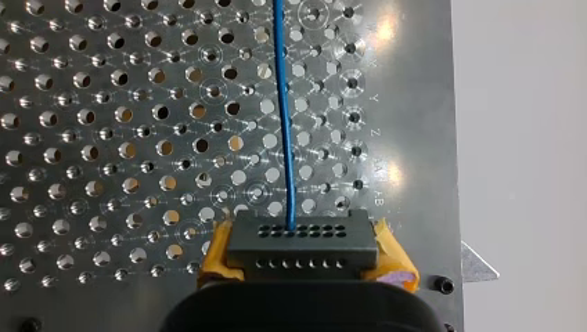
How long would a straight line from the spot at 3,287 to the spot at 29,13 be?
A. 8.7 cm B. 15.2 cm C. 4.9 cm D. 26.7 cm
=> B
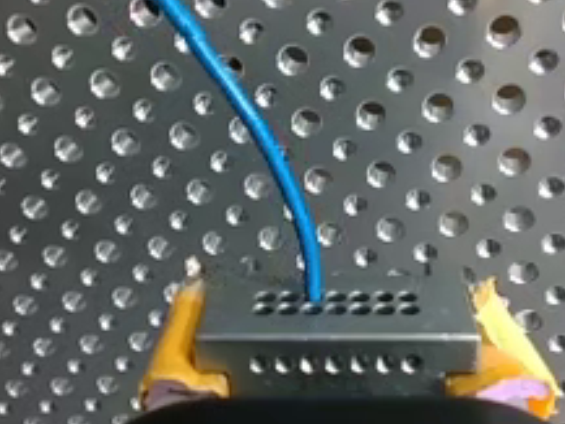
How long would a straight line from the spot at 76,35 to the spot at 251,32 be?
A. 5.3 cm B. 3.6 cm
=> A
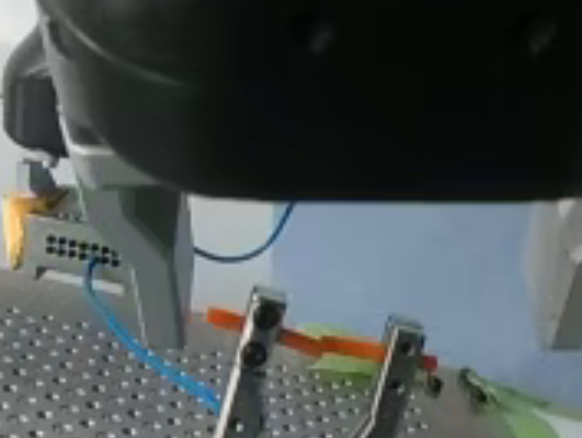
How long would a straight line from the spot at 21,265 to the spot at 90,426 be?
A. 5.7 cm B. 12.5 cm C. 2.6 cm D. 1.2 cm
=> B
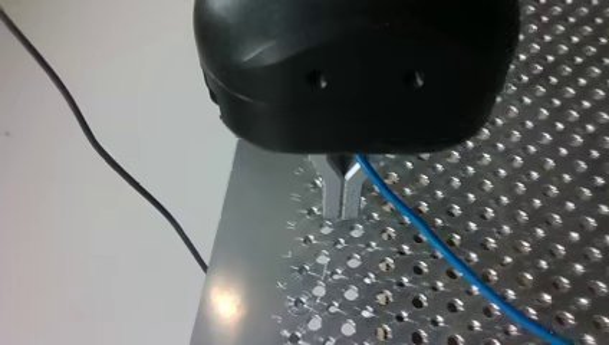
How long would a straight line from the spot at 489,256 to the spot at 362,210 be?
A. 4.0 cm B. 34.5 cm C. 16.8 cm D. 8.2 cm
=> D
